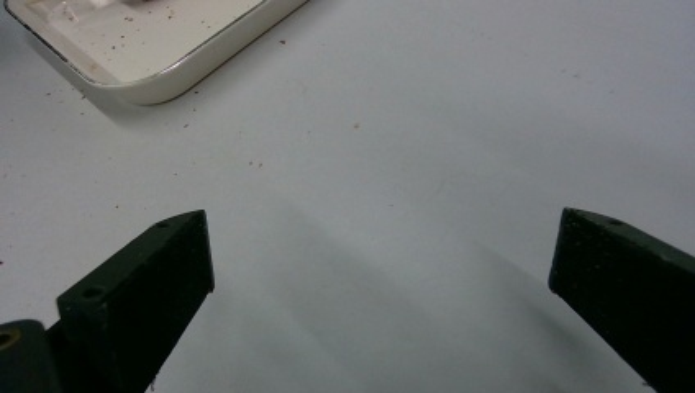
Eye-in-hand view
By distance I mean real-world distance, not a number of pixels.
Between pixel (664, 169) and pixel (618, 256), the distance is 8.4 centimetres.
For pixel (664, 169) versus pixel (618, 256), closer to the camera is pixel (618, 256).
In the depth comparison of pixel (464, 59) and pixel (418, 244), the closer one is pixel (418, 244).
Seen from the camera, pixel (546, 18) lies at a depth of 17.1 centimetres.
